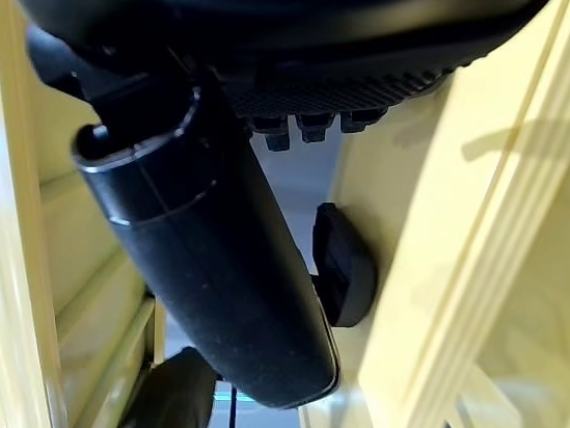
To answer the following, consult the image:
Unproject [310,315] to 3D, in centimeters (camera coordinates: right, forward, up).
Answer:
(0.7, 7.8, -2.5)

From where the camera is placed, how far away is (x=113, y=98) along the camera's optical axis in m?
0.053

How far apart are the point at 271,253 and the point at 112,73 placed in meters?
0.042

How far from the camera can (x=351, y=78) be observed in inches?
2.56

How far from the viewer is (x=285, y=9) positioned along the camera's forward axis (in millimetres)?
48

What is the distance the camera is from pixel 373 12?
0.049m

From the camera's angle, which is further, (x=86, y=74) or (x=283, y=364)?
(x=283, y=364)

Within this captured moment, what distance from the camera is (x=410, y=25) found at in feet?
0.173

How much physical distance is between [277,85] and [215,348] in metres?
0.060

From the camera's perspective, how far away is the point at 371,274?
38.3cm

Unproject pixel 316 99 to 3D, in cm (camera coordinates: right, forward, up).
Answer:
(0.7, 7.6, 2.8)

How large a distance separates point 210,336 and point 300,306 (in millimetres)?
22

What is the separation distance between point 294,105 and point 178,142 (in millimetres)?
39

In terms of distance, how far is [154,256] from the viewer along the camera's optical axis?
6.0cm

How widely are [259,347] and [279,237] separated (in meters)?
0.027

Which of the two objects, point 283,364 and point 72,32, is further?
point 283,364

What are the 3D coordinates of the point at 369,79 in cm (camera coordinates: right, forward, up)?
(1.7, 6.6, 2.8)

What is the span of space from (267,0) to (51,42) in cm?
3.6

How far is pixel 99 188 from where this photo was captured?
0.055m

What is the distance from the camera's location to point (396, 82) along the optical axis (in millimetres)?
69
